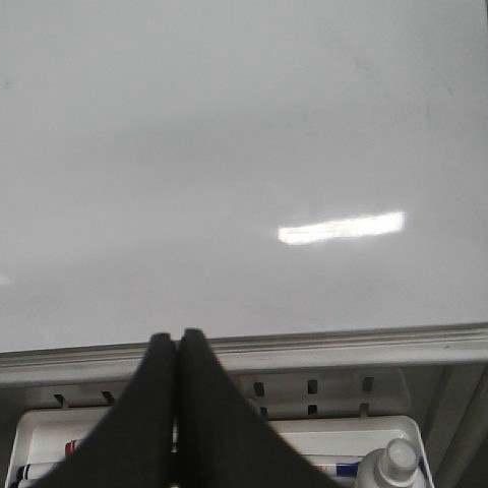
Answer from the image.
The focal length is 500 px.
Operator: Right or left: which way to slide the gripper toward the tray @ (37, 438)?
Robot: Left.
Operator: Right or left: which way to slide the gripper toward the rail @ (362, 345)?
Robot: Right.
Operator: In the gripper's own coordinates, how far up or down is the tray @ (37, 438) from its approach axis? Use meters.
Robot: Down 0.244 m.
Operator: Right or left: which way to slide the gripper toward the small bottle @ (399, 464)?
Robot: Right.
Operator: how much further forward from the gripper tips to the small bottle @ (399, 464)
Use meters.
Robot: 0.114 m.
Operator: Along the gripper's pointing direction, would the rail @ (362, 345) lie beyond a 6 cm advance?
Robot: Yep.
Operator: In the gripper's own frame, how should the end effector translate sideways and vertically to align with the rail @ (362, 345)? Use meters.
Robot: Right 0.093 m, then down 0.073 m.
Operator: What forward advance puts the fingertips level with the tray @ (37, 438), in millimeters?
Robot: 243 mm.
